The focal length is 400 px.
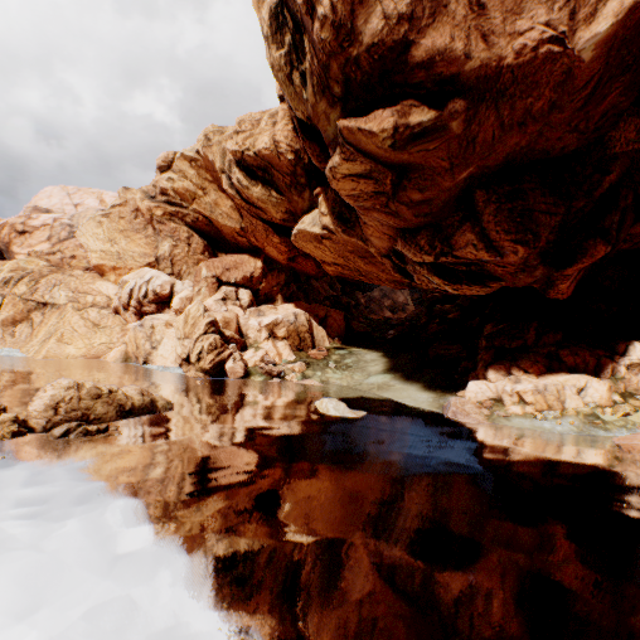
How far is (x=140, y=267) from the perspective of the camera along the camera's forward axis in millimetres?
64953

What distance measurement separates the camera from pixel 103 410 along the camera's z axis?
2424cm

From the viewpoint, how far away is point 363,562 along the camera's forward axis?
11.9m

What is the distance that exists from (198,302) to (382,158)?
27.7m

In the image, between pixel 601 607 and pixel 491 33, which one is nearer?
pixel 601 607

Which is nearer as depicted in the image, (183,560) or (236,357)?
(183,560)

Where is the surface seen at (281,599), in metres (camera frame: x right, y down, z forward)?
(-0.99, 7.01, 10.01)

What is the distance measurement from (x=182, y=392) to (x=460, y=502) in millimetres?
25976

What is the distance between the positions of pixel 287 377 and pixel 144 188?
4455cm

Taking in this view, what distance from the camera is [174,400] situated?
3194 cm

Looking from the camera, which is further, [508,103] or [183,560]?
[508,103]

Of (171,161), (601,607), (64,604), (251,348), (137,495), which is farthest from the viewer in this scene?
(171,161)

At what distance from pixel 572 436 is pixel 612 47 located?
23.0 m

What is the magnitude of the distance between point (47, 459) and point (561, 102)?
3231cm

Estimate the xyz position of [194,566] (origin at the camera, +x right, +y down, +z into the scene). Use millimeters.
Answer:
(-3523, 6870, 10985)

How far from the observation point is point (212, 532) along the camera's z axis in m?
12.8

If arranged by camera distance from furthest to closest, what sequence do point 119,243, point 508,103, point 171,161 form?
point 119,243, point 171,161, point 508,103

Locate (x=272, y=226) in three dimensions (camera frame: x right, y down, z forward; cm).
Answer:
(-633, -1221, 5245)

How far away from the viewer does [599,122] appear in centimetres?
2600

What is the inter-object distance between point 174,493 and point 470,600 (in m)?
10.7

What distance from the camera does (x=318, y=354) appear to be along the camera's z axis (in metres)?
52.4

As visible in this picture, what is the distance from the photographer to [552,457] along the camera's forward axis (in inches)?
916

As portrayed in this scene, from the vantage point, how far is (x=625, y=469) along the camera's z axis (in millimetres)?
22125
